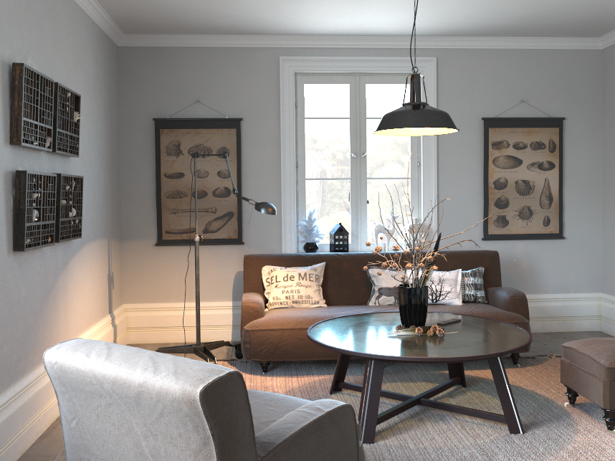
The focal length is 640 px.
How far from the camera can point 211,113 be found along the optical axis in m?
5.70

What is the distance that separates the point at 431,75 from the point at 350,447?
4250 millimetres

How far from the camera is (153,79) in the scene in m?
5.65

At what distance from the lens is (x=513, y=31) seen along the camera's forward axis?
220 inches

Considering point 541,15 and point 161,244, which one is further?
point 161,244

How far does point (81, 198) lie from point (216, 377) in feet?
9.23

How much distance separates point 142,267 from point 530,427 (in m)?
3.58

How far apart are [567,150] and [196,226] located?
357cm

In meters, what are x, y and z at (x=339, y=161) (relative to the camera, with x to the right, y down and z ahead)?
(0.29, -0.64, 5.85)

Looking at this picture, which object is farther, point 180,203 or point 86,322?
point 180,203

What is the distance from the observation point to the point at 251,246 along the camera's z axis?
5.78m

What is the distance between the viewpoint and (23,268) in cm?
339

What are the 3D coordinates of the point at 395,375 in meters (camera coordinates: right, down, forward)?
(0.63, 1.03, 4.56)

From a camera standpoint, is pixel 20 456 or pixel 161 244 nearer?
pixel 20 456

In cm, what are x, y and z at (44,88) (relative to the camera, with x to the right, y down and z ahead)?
(-147, -79, 353)

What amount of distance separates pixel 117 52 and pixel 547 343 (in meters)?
4.55

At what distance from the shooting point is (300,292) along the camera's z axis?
16.3 feet

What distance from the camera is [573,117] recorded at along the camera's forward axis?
5928mm

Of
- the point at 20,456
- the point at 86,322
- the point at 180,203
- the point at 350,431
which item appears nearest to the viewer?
the point at 350,431

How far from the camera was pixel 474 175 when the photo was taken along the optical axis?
5893 millimetres

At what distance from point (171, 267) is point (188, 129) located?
125 centimetres

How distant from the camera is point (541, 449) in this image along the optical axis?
321cm

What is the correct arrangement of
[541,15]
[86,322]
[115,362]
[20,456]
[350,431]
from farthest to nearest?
[541,15], [86,322], [20,456], [350,431], [115,362]
